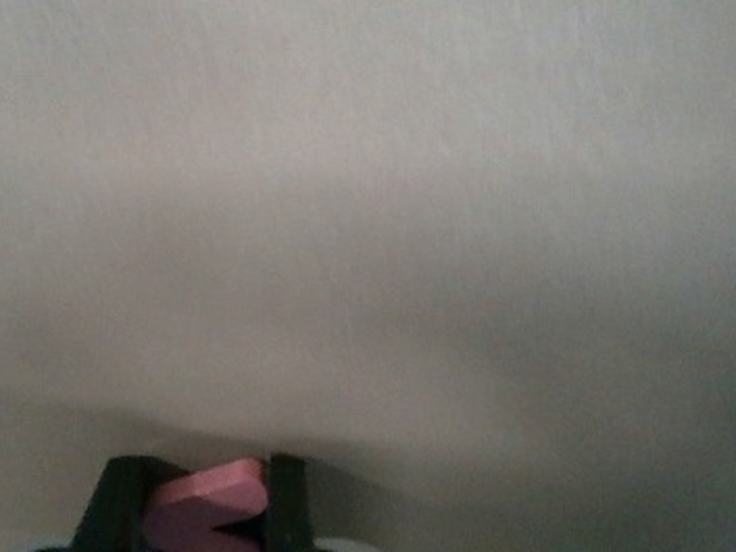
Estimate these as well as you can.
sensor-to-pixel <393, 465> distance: 16.2 cm
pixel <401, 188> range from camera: 14.7 cm
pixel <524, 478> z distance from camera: 16.6 cm
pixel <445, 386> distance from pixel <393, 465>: 1.9 cm
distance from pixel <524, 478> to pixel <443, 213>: 5.6 cm
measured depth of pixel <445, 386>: 15.9 cm
